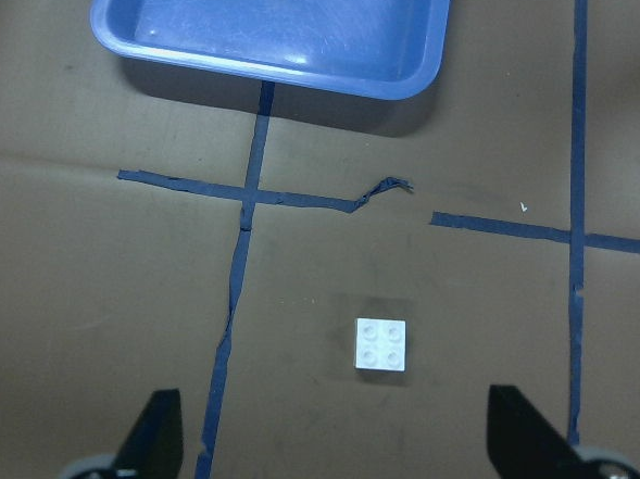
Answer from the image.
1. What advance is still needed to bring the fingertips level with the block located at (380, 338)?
0.167 m along the approach axis.
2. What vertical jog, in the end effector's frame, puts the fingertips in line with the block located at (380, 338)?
You'd move 0.039 m down.
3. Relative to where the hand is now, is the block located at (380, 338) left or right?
Looks like right.
